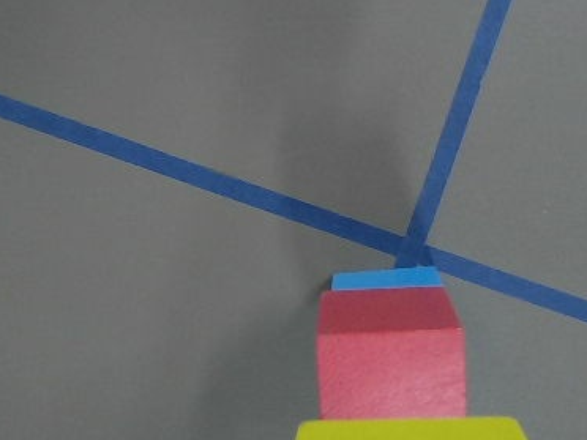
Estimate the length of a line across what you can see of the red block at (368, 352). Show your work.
Physical size ≈ 4.8 cm
Opposite edges: (317, 354), (462, 351)
Size in the image = √((462 - 317)² + (354 - 351)²) = 145 px
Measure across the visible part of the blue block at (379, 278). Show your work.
Physical size ≈ 4.8 cm
Opposite edges: (331, 281), (438, 276)
Size in the image = √((438 - 331)² + (281 - 276)²) = 107 px
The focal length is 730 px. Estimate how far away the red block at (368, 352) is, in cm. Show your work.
Distance = focal length × physical size / size in the image = 730 × 4.8 / 145 = 24.2 cm
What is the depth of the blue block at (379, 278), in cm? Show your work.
Distance = focal length × physical size / size in the image = 730 × 4.8 / 107 = 32.7 cm
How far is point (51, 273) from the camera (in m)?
0.34
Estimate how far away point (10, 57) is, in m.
0.33
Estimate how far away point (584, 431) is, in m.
0.35
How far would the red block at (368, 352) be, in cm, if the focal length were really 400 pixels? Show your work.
Distance = focal length × physical size / size in the image = 400 × 4.8 / 145 = 13.2 cm
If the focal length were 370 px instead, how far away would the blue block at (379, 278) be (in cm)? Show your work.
Distance = focal length × physical size / size in the image = 370 × 4.8 / 107 = 16.6 cm
